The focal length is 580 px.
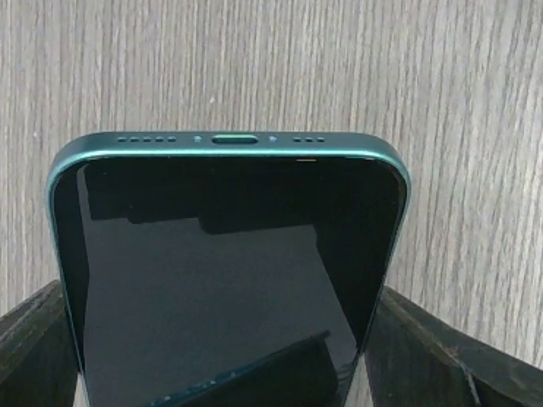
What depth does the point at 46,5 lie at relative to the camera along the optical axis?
0.778ft

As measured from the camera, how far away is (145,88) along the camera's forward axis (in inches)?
8.95

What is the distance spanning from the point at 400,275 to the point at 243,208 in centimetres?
11.2

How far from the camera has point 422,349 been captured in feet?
0.34

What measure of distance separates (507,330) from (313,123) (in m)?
0.10

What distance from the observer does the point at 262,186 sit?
0.11 metres

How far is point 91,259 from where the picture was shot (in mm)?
112

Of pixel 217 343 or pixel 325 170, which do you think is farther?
pixel 217 343

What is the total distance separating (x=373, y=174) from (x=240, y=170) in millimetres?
25

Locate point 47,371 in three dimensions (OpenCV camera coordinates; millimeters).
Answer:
(-45, 33, 111)

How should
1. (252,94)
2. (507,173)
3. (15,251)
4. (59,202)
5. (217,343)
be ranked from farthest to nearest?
(15,251)
(252,94)
(507,173)
(217,343)
(59,202)

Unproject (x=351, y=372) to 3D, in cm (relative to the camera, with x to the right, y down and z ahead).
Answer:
(1.9, 4.1, 13.9)

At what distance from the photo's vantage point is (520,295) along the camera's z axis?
0.20 meters

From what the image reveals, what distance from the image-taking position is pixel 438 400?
0.10 meters

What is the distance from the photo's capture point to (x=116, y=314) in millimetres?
122

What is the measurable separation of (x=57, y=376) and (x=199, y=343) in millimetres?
32

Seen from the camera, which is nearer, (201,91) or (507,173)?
(507,173)

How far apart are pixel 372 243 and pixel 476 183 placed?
95 millimetres

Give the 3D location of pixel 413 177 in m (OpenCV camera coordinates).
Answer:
(0.049, -0.009, 0.203)

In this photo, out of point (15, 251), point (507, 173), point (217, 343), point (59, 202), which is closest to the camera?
point (59, 202)

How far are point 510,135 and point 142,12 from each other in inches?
5.63

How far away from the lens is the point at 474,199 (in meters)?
0.20

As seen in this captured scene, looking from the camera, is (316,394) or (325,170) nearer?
(325,170)
